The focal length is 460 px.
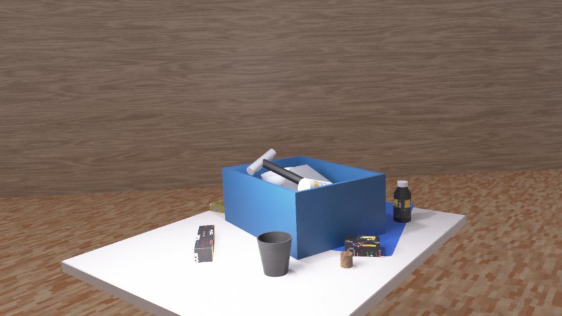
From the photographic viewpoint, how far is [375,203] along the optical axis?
1233 mm

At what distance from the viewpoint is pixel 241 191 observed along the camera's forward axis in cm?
131.9

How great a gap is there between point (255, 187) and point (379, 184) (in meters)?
0.335

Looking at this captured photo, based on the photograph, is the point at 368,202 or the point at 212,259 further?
the point at 368,202

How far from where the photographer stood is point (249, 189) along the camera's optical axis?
1277 mm

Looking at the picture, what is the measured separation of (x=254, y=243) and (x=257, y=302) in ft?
1.078

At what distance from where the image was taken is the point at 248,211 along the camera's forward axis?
4.261 ft

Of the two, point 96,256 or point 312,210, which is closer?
point 312,210

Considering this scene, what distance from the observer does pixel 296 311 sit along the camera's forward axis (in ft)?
2.855

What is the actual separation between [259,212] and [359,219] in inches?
10.58

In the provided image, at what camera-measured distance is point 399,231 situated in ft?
4.199

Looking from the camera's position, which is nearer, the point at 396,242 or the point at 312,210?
the point at 312,210

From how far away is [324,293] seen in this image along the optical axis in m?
0.937

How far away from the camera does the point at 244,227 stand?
1.336 m

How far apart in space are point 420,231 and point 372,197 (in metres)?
0.186

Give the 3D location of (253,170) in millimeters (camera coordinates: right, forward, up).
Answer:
(-80, 1306, -37)

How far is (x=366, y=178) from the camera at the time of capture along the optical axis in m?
1.203

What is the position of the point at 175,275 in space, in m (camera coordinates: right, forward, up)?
(-0.245, 1.054, -0.272)

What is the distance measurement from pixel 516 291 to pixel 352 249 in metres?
1.605

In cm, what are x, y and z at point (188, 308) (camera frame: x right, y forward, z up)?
(-18.3, 90.1, -29.7)

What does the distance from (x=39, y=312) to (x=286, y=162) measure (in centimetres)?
161.9
